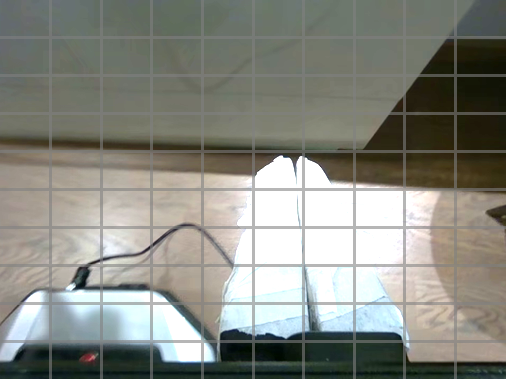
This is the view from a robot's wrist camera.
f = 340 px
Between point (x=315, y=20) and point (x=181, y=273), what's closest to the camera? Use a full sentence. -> Comparing point (x=315, y=20) with point (x=181, y=273), the nearer to the camera is point (x=315, y=20).
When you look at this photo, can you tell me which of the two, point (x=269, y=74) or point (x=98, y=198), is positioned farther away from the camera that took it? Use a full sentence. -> In terms of distance to the camera, between point (x=269, y=74) and point (x=98, y=198) the larger belongs to point (x=98, y=198).
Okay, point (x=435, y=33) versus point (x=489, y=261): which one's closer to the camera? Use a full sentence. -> Looking at point (x=435, y=33) and point (x=489, y=261), the camera sits closer to point (x=435, y=33).
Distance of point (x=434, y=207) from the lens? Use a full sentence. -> From the viewpoint of this photo, point (x=434, y=207) is 34.4 in away.
